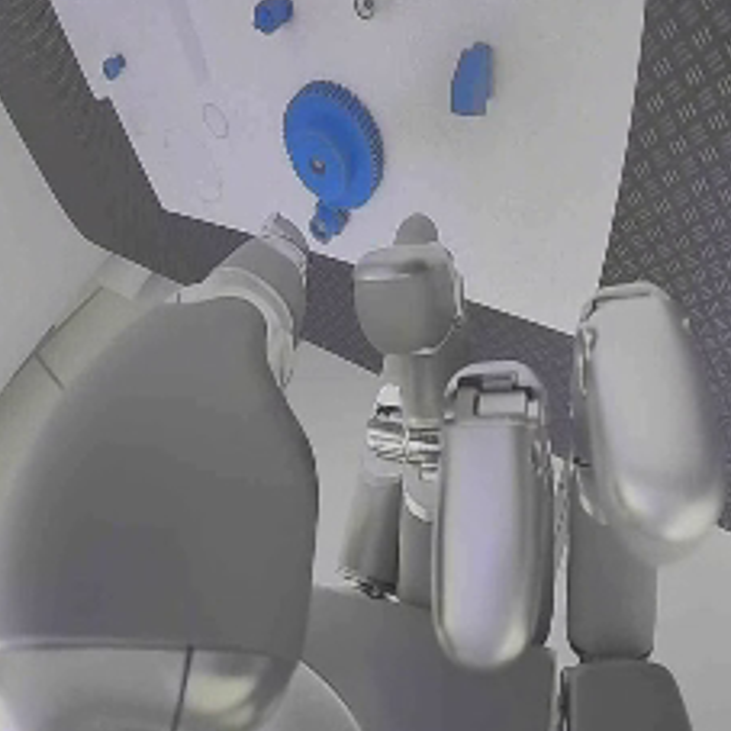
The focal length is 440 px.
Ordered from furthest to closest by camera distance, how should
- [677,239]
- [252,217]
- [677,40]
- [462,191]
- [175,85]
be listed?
[252,217] > [175,85] > [462,191] > [677,239] > [677,40]

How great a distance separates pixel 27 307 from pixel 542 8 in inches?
59.86

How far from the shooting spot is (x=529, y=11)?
5.11 inches

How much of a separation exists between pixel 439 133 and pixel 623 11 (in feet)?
0.295

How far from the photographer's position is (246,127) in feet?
0.811

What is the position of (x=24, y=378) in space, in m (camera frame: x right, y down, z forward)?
(-1.278, 0.048, 1.334)

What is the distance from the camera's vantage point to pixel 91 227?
1.833 feet

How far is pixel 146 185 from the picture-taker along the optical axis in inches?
15.04

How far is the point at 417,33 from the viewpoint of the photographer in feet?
0.515

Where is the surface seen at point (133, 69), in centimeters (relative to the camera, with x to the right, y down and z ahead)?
(-16.0, -16.6, 25.0)

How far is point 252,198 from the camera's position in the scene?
291 millimetres

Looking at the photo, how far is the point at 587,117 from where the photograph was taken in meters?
0.144

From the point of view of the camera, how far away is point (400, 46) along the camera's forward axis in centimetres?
16.4

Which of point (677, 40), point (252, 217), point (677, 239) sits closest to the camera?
point (677, 40)

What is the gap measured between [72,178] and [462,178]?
1.782 ft

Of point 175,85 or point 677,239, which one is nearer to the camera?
point 677,239

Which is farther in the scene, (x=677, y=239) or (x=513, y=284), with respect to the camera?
(x=513, y=284)

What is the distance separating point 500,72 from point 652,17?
0.059 m

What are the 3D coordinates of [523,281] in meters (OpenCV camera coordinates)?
(0.079, -0.033, 0.211)

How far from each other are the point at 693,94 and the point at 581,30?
44 mm

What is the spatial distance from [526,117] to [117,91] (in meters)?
0.297

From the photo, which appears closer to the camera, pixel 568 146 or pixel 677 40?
pixel 677 40

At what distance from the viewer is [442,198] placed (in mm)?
207
